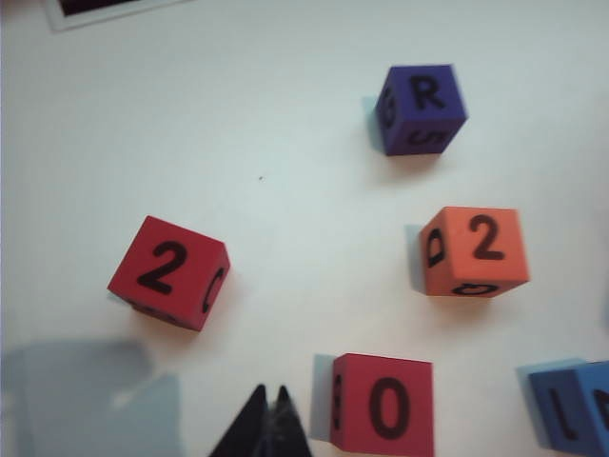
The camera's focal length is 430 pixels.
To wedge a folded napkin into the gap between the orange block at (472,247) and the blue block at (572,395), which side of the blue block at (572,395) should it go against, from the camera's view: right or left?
left
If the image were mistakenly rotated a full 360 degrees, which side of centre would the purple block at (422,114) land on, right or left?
right
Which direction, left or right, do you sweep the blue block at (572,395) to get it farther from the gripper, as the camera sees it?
right
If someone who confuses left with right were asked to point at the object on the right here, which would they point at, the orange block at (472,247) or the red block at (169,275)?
the red block
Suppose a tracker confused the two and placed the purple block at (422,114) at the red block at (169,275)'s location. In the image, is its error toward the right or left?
left
